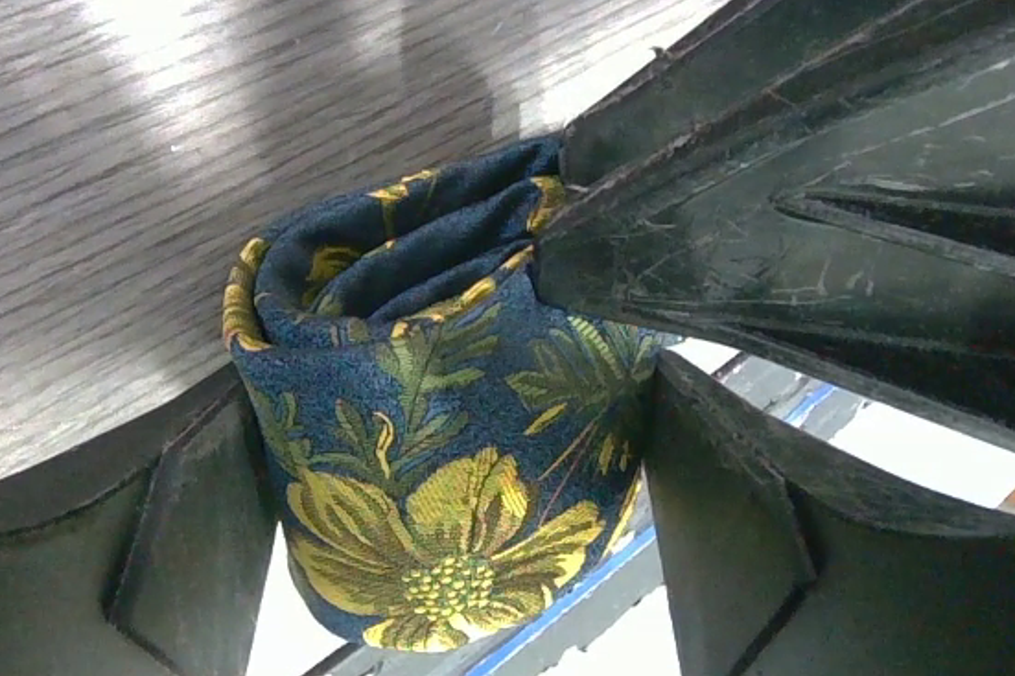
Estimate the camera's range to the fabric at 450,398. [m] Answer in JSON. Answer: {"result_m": 0.105}
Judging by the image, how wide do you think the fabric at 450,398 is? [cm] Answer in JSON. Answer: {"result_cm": 6.1}
